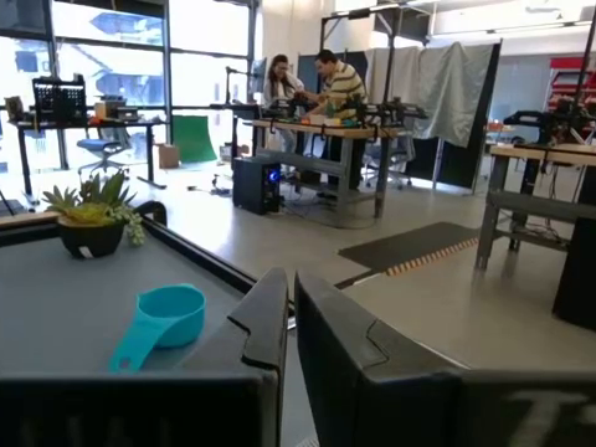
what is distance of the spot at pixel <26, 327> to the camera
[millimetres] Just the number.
404
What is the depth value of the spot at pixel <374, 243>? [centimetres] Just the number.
308.2
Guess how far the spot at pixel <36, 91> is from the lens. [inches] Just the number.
121.8
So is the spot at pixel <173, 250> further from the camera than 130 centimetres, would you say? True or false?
False
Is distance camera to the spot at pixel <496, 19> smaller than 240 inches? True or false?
True
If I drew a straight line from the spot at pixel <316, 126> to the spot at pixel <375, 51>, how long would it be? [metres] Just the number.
1.458
